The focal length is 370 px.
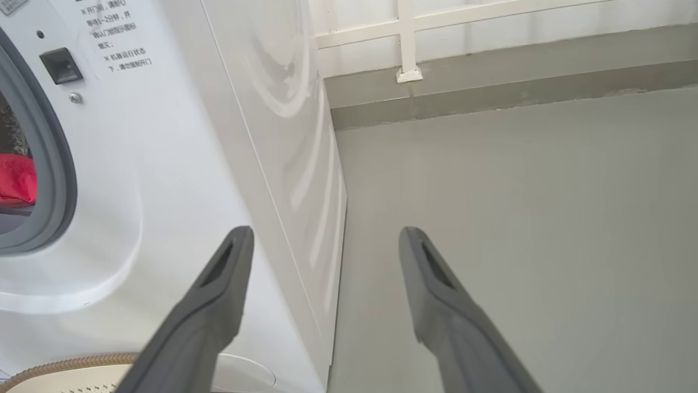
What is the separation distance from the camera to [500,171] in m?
0.77

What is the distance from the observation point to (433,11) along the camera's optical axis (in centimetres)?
96.4

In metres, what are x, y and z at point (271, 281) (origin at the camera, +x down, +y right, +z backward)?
(0.076, -0.070, -0.324)

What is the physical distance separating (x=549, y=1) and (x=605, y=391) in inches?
35.45

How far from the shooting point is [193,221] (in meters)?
0.28

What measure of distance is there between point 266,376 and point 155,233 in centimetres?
23.6

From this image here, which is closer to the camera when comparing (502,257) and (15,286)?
(15,286)

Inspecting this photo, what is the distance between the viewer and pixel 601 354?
0.47 m

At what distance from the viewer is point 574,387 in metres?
0.45

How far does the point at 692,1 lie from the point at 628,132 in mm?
523

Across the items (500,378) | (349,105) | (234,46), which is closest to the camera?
(500,378)

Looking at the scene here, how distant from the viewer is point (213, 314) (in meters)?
0.07

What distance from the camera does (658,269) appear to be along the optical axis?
542mm

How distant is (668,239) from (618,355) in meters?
0.23

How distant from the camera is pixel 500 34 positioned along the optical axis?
106.0cm

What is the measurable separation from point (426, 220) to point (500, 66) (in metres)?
0.55

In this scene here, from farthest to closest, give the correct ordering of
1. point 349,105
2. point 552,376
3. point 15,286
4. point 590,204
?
point 349,105 → point 590,204 → point 552,376 → point 15,286

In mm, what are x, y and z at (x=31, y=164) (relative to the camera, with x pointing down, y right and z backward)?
(-37, -374, -391)

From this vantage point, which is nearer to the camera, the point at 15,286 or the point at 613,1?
the point at 15,286

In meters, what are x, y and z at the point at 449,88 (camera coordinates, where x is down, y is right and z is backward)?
(-0.274, 0.253, -0.952)

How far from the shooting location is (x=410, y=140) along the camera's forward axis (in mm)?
915

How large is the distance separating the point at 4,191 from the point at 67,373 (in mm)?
234

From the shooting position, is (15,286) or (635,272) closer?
(15,286)
